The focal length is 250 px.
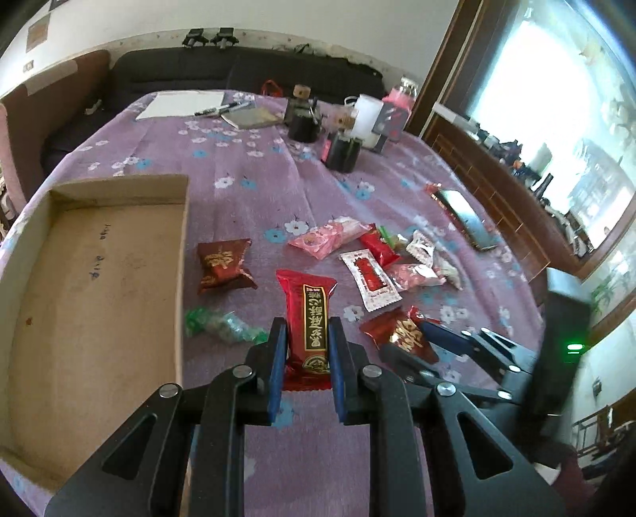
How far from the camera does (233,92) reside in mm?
531

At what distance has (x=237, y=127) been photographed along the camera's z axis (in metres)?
0.406

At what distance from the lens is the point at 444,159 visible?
1130 millimetres

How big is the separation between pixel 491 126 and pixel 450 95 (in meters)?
0.337

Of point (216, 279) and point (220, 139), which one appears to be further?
point (220, 139)

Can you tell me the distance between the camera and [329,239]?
0.252 metres

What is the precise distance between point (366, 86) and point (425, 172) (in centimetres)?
122.3

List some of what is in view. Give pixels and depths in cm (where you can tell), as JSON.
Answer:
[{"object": "dark red packet", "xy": [225, 265], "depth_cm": 19.2}, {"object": "green-wrapped candy", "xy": [223, 324], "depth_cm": 17.0}, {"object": "phone", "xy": [467, 219], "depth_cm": 40.5}, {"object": "cardboard tray", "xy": [181, 221]}]

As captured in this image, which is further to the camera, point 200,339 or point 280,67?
point 280,67

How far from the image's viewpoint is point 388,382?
7.1 centimetres

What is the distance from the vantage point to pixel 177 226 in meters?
0.225

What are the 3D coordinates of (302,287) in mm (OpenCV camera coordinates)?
(-2, 13, 121)

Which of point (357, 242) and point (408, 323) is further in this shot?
point (357, 242)

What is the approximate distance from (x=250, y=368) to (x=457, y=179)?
68.3cm

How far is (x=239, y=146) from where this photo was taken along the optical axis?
358mm

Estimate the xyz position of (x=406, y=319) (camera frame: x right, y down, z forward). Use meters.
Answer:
(0.095, 0.055, 0.213)

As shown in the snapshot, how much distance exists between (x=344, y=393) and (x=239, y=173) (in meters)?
0.302

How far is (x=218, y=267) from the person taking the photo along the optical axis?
19.0 centimetres
